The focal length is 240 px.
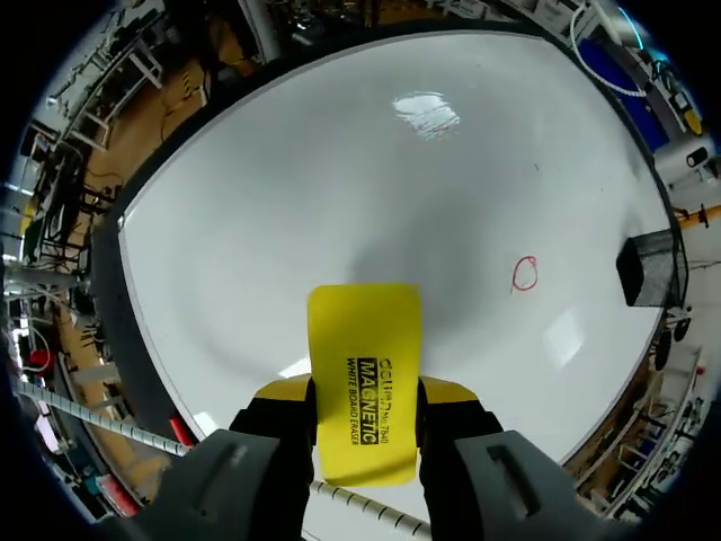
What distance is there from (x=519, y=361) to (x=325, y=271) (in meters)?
0.179

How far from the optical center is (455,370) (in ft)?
0.539

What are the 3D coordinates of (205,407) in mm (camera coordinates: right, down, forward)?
(-157, 129, 166)

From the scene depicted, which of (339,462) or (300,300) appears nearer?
(339,462)

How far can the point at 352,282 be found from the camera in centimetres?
17.3

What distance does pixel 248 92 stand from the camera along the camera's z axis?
189mm

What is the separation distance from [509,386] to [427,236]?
0.147 meters

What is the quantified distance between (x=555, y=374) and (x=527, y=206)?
162 millimetres

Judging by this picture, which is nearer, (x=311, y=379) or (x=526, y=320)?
(x=311, y=379)

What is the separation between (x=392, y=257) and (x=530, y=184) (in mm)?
153

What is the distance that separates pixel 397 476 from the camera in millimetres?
81

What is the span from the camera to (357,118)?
0.180 meters

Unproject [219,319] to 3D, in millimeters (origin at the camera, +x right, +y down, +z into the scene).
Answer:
(-125, 37, 172)

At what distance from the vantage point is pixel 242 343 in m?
0.170

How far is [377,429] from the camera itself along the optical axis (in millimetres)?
84

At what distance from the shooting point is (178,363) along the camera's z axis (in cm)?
17.0

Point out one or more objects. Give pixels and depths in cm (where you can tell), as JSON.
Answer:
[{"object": "eraser", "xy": [365, 339], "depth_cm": 8.9}, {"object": "red ring", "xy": [524, 274]}]
